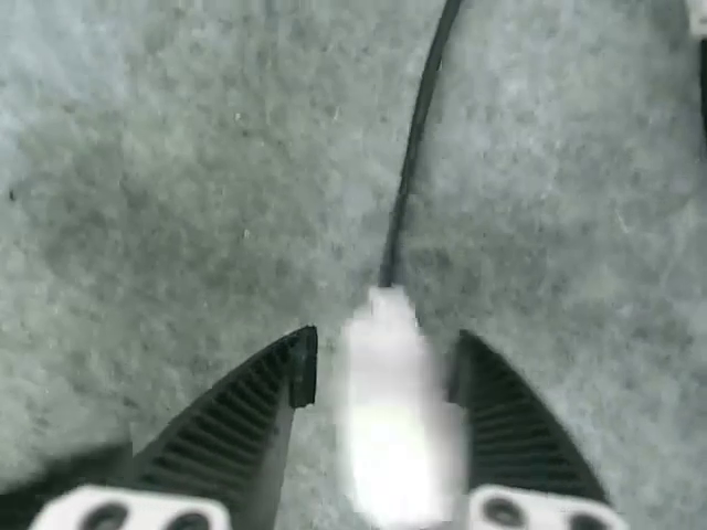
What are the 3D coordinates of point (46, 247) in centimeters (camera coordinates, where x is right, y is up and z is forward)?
(-9.9, 0.4, 16.5)

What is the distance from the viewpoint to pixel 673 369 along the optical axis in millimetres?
154

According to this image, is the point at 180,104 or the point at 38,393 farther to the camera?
the point at 38,393

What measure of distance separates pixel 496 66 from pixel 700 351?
0.346 ft

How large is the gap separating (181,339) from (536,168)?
0.407 feet

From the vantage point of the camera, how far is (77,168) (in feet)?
0.518

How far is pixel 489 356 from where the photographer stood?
119 millimetres

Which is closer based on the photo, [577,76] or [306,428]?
[577,76]

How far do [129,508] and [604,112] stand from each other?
0.143m

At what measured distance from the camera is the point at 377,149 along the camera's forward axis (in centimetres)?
14.7

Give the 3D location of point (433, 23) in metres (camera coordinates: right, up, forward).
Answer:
(0.023, 0.064, 0.136)

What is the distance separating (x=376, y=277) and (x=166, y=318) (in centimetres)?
7.1

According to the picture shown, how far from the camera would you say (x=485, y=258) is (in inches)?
5.96

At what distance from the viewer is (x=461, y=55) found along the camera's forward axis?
0.138m

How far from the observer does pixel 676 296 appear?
14.9 cm

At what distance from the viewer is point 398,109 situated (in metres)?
0.143

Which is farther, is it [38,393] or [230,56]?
[38,393]

